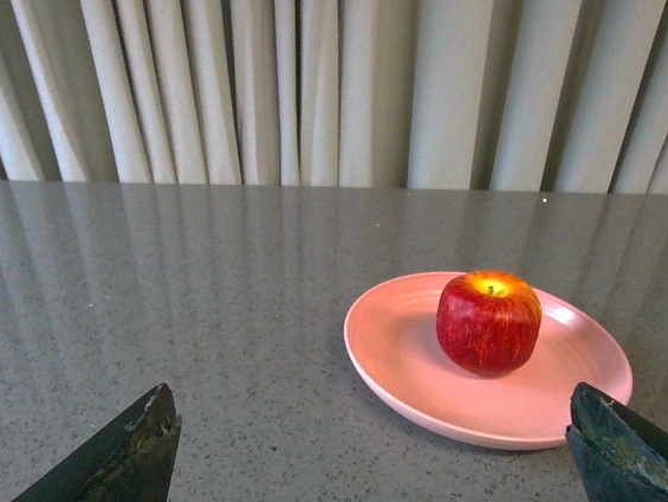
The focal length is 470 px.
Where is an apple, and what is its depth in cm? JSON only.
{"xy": [490, 313], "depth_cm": 30.2}
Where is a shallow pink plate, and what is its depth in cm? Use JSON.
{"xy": [516, 411], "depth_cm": 31.1}
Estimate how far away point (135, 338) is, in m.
0.385
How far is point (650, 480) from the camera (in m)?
0.076
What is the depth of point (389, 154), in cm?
73.6
